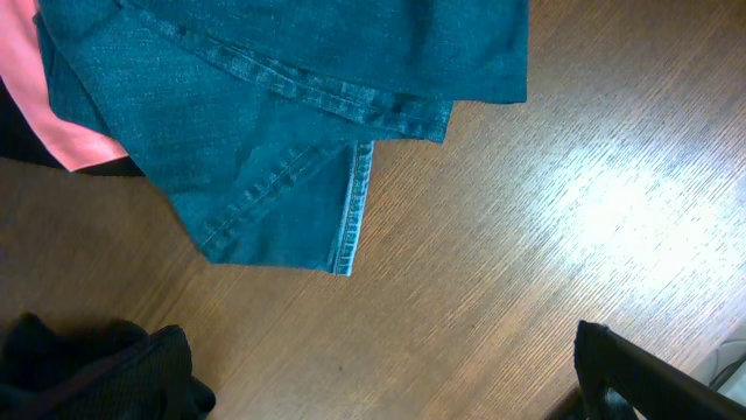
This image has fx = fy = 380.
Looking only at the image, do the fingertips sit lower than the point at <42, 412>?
No.
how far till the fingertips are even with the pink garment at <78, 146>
157 millimetres.
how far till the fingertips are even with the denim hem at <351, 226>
183 millimetres.
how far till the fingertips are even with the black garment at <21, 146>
158 millimetres.
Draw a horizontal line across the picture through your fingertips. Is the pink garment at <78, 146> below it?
No.
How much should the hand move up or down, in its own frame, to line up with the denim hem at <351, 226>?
Down 60 millimetres.
